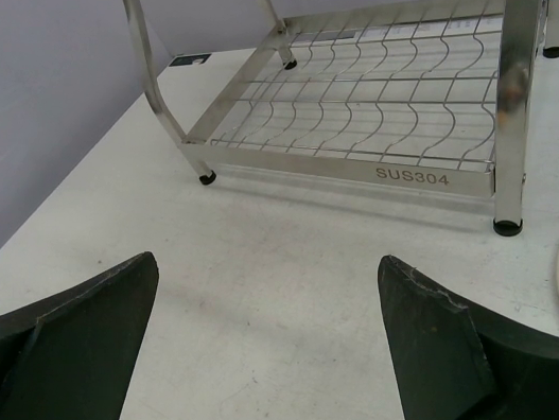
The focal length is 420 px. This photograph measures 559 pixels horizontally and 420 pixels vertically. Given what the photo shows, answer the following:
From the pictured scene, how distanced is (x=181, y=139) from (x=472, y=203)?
1.142 feet

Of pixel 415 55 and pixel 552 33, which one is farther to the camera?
pixel 415 55

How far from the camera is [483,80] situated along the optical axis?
500 mm

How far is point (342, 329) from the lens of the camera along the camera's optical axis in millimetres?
365

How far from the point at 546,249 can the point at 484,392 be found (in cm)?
32.8

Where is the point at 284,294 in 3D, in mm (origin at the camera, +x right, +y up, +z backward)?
(5, -84, -413)

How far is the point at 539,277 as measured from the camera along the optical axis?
328mm

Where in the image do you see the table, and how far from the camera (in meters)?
[283, 373], 0.358 meters

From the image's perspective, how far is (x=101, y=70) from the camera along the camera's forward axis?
0.84 metres

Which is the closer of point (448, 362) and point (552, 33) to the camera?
point (448, 362)

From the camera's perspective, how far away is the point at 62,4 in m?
0.76

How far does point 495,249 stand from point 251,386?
0.805 ft

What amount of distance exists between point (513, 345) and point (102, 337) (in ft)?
0.31

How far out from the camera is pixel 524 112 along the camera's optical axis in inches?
10.79

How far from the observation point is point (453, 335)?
0.279 feet

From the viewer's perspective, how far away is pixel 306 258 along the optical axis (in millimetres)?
432

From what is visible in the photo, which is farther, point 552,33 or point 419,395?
point 552,33

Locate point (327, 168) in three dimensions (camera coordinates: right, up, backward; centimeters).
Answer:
(4.8, 4.2, -41.8)
